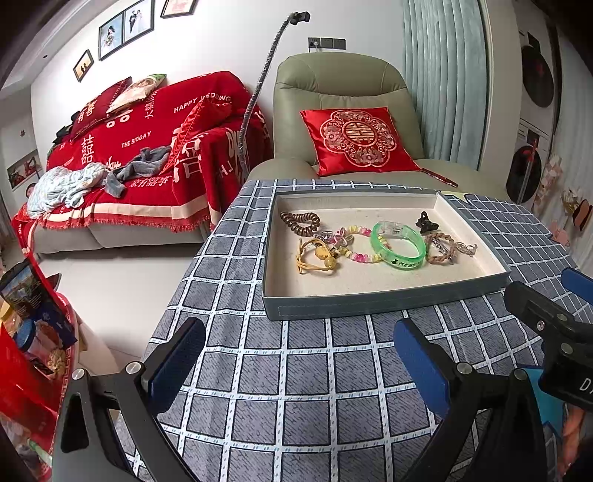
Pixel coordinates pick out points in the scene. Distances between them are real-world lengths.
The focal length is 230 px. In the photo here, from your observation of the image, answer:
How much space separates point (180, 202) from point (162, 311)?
0.497m

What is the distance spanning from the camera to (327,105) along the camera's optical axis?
920mm

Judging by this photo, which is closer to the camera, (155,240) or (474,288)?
(474,288)

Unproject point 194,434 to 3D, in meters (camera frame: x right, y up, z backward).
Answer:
(-0.082, -0.142, -0.123)

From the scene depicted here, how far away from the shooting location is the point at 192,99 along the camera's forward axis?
42.88 inches

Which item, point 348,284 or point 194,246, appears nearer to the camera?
point 348,284

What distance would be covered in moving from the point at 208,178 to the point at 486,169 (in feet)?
4.234

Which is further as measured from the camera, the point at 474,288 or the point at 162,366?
the point at 474,288

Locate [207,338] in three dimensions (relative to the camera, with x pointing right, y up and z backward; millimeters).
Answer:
(-88, -81, -197)

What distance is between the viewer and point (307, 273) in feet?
0.831

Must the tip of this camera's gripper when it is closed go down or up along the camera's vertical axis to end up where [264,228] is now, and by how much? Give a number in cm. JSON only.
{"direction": "up", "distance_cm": 7.2}

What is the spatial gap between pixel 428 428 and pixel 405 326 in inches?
4.60

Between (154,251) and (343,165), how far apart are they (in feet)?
3.839

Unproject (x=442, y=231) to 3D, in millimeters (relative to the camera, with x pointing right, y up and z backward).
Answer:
(226, 35, -309)

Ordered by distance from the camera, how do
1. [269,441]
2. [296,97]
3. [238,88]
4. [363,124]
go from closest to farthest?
[269,441], [363,124], [296,97], [238,88]

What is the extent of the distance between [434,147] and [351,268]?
1.194m

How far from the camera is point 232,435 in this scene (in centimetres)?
12.7

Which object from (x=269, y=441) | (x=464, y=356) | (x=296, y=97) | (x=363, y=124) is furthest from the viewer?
(x=296, y=97)

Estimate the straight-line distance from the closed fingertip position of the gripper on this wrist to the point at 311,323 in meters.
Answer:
0.082

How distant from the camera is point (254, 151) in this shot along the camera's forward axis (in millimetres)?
1188

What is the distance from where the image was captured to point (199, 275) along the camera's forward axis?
257 mm

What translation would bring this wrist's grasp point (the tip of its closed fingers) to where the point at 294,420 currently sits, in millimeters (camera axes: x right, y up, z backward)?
(-3, -89, -7)

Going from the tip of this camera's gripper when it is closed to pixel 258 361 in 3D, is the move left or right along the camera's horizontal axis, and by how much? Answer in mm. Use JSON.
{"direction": "left", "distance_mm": 35}

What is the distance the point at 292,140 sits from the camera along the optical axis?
96.3 centimetres

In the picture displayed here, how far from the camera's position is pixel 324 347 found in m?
0.186

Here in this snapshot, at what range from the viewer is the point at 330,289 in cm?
23.4

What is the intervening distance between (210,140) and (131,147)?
1063 mm
